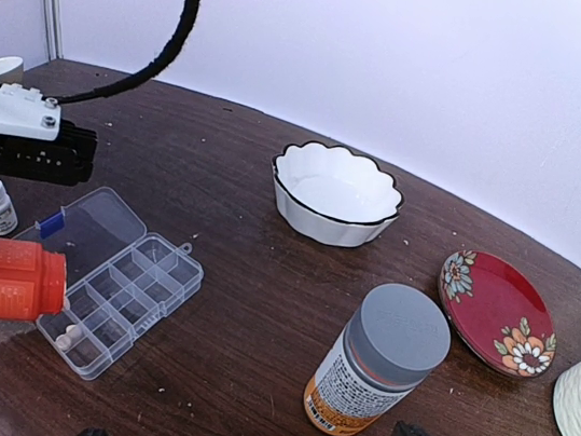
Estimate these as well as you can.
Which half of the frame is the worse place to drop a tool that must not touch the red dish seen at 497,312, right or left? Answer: Right.
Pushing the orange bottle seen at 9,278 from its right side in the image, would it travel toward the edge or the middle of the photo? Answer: The edge.
